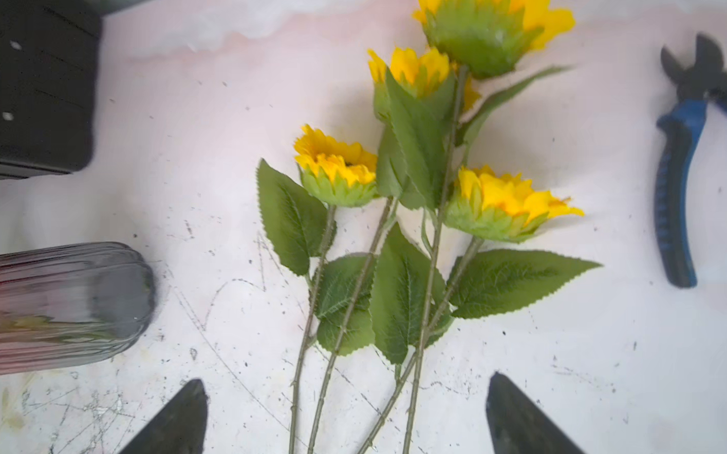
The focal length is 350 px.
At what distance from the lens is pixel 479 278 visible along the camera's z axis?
0.248 m

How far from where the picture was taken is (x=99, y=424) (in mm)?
345

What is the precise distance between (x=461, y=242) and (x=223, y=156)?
234mm

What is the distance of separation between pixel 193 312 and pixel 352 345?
0.165 metres

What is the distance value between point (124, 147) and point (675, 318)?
1.641 feet

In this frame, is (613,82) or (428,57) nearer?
(428,57)

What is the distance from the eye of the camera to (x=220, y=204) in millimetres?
327

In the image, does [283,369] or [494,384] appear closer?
[494,384]

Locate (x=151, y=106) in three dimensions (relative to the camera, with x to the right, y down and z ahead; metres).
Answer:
(-0.233, -0.123, 0.355)

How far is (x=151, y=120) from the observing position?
35.4 centimetres

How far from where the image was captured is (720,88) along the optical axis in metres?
0.226

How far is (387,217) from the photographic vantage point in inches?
11.21

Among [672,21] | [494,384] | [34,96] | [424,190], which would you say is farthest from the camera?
[34,96]

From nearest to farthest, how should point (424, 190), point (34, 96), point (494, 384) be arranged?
1. point (494, 384)
2. point (424, 190)
3. point (34, 96)

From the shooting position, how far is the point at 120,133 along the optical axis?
363 mm

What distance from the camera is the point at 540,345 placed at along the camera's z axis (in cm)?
25.8

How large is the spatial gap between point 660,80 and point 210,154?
0.373 meters

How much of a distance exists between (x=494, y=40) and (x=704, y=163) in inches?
6.41

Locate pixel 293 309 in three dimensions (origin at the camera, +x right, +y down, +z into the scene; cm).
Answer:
(-6.2, 6.6, 30.4)

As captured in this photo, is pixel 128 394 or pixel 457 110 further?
pixel 128 394

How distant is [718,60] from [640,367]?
190 mm

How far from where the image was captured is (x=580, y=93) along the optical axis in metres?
0.260

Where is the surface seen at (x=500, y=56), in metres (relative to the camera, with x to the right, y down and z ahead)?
(0.084, -0.099, 0.212)
